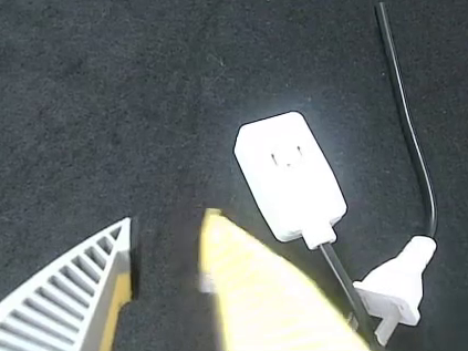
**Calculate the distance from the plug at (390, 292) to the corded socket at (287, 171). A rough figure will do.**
0.06 m

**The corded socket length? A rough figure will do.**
0.06 m

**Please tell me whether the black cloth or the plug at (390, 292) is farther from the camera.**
The black cloth

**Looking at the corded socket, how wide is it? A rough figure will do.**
0.03 m

